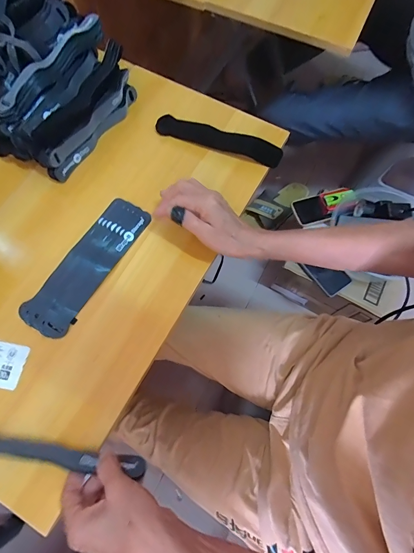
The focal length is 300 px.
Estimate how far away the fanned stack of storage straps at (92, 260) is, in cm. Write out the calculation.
Endpoints: (141, 209), (35, 329)
Actual size ~ 20.9 cm
Apparent size = sqrt((141 - 35)**2 + (329 - 209)**2) = 160 px
Distance from the camera = focal length * actual size / apparent size = 300 * 20.9 / 160 = 39.2 cm
